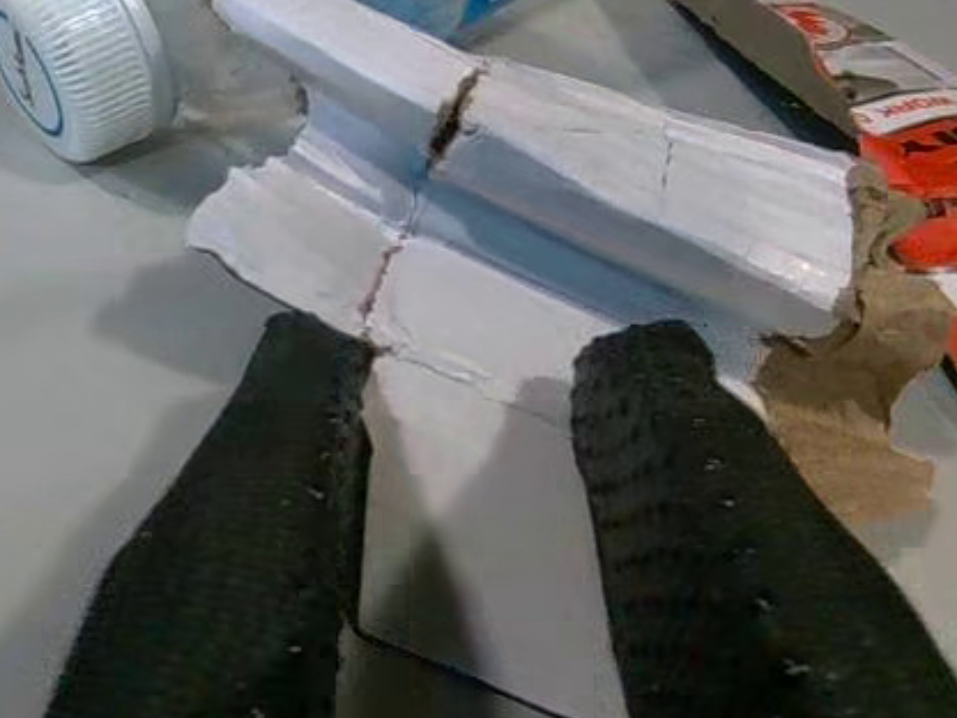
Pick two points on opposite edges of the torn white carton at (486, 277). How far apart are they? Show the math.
Actual size ~ 7.2 cm
Opposite edges: (369, 632), (554, 75)
Size in the image = sqrt((554 - 369)**2 + (632 - 75)**2) = 587 px
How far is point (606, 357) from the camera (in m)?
0.115
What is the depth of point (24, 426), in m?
0.104
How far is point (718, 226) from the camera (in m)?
0.113
